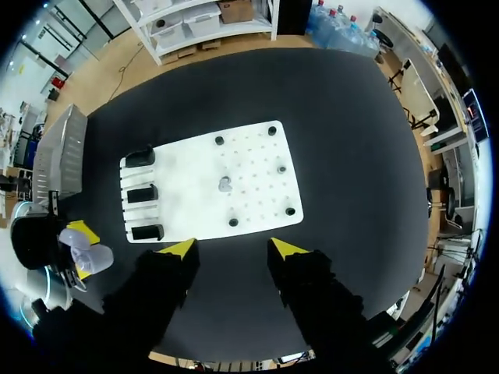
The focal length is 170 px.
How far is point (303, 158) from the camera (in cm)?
23.8
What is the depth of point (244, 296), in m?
0.219
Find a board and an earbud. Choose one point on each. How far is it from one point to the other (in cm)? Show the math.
Board: at (256, 195), depth ~ 23.2 cm
Earbud: at (225, 184), depth ~ 22.2 cm
Offset in the image plane ~ 4.6 cm
Depth offset = 23.2 - 22.2 = 1.0 cm
Total distance = sqrt(offset in the image plane**2 + depth offset**2) = sqrt(4.6**2 + 1.0**2) = 4.7 cm
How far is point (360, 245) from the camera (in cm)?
21.3
